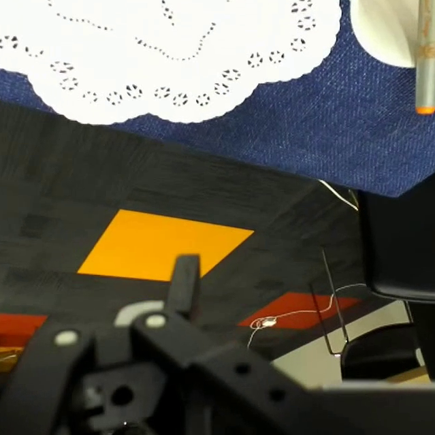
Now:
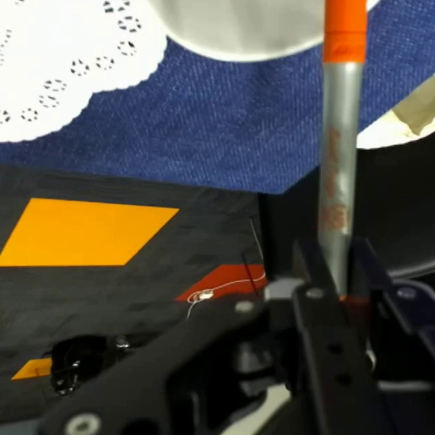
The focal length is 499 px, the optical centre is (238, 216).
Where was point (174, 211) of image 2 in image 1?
[249, 233]
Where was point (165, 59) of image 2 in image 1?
[329, 56]
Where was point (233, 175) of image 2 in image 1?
[357, 173]
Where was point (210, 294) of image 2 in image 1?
[273, 322]
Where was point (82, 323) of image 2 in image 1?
hidden
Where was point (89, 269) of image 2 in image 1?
[161, 284]
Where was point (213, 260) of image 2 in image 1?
[280, 286]
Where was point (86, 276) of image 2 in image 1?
[158, 291]
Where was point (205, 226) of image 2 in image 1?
[277, 250]
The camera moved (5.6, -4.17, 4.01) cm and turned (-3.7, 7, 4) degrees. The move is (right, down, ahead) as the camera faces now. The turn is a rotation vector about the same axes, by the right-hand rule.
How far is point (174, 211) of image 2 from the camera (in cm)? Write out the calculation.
Match in image 1: (249, 233)
Lens distortion: small
Corrected for the turn = (249, 233) rotated by (3.7, -7, -4) degrees = (188, 202)
Parallax in x = 188 - 174 = 14 px
Pixels from centre = 188 - 238 = -50 px
Depth = (focal length × move right - pixels from centre × move ahead) / parallax = (499 × 5.6 - (-50) × 4.01) / 14 = (2794.4 - (-200.5)) / 14 = 2994.9 / 14 = 213.9 cm
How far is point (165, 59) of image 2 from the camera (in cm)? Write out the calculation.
Match in image 1: (329, 56)
Lens distortion: small
Corrected for the turn = (329, 56) rotated by (3.7, -7, -4) degrees = (256, 18)
Parallax in x = 256 - 165 = 91 px
Pixels from centre = 256 - 238 = 18 px
Depth = (focal length × move right - pixels from centre × move ahead) / parallax = (499 × 5.6 - 18 × 4.01) / 91 = (2794.4 - 72.18) / 91 = 2722.22 / 91 = 29.9 cm
